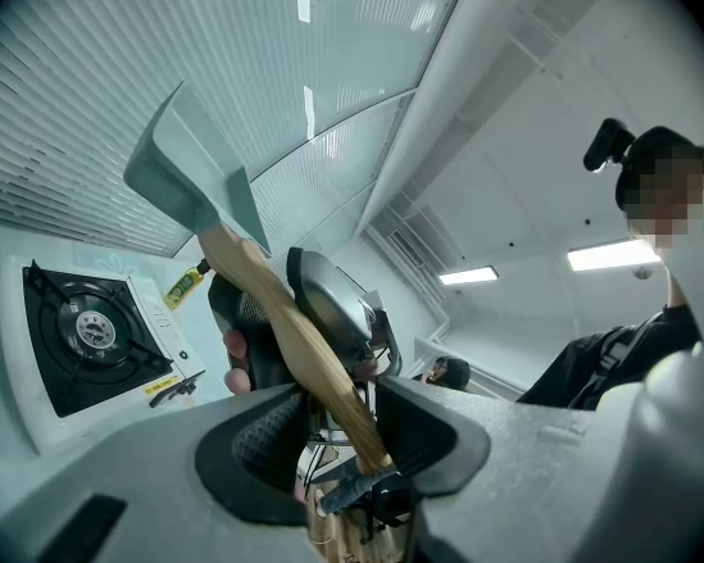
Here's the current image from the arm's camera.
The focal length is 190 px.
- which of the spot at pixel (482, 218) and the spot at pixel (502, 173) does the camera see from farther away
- The spot at pixel (482, 218)
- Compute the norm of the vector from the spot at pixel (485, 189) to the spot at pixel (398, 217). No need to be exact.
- 5ft
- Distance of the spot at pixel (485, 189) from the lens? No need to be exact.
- 6ft
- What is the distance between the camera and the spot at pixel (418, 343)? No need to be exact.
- 12ft
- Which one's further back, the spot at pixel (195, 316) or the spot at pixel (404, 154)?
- The spot at pixel (404, 154)
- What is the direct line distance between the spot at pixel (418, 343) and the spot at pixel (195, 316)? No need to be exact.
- 13ft
